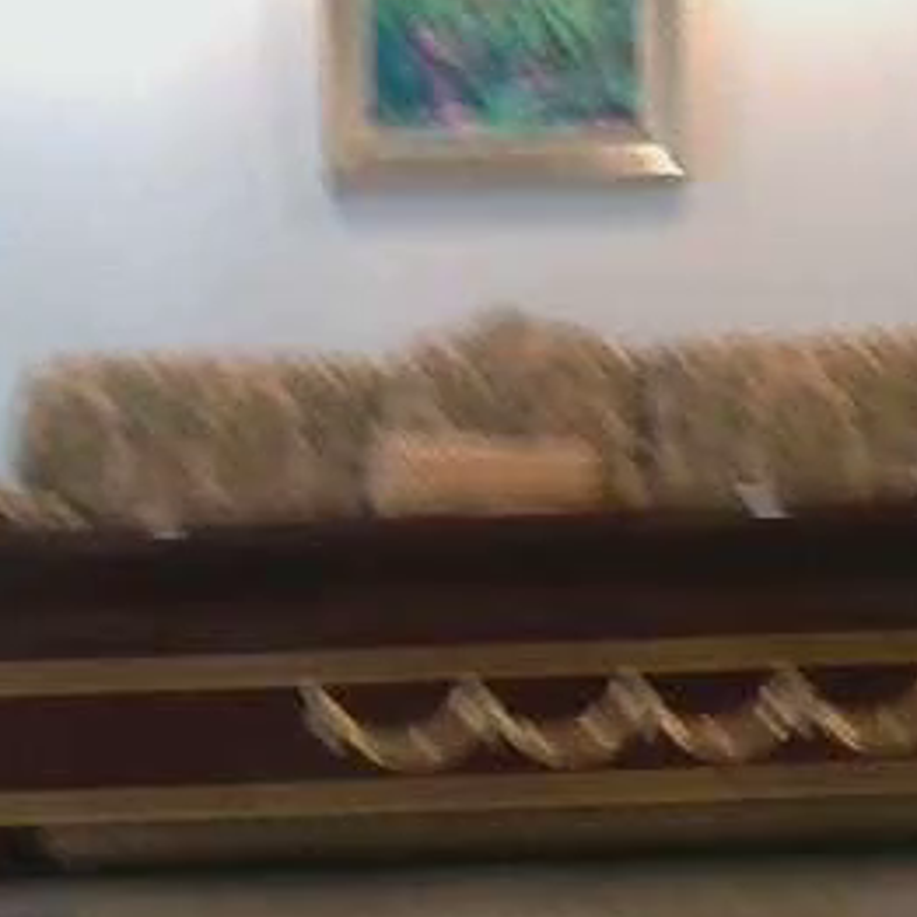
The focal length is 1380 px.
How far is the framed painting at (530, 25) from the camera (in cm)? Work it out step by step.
Physical span ≈ 77.3 cm
Endpoints: (328, 28), (678, 24)
Apparent span = √((678 - 328)² + (28 - 24)²) = 350 px
Depth = focal length · physical span / apparent span = 1380 · 77.3 / 350 = 304.8 cm
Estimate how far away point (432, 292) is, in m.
3.052
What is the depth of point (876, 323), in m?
3.047
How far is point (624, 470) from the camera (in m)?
2.751
